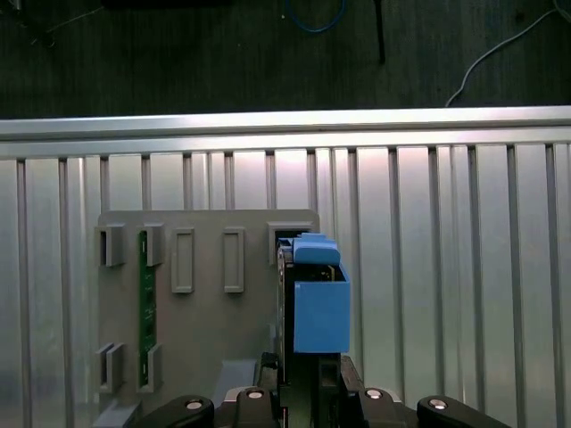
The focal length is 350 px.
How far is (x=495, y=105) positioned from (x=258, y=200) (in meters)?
1.182

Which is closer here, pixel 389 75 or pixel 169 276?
pixel 169 276

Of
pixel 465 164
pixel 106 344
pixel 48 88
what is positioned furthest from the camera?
pixel 48 88

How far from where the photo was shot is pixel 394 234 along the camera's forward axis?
0.342 m

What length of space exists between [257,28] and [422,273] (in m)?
1.090

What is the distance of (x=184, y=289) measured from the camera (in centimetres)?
31.5

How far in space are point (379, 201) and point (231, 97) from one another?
0.934m

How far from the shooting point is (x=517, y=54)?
3.905 ft

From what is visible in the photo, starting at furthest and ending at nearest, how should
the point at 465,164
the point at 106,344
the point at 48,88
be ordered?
the point at 48,88, the point at 465,164, the point at 106,344

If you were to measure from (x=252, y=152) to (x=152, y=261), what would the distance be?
0.442ft

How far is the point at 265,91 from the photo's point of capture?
1.156m

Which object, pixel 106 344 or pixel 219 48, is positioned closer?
pixel 106 344

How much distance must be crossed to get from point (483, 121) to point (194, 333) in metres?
0.342

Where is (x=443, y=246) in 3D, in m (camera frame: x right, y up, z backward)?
(0.153, -0.028, -0.341)

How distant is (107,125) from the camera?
0.330 meters

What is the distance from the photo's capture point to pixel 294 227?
318 millimetres

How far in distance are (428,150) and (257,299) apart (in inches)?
8.67

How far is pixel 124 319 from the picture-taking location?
32.3 cm

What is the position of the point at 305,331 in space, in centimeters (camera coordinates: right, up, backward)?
(0.7, -3.9, -12.2)

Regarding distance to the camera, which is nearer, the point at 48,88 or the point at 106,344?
the point at 106,344

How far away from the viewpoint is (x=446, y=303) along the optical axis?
0.339 m

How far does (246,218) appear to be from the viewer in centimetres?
32.8

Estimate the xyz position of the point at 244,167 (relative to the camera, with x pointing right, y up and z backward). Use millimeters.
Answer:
(-40, 48, -336)
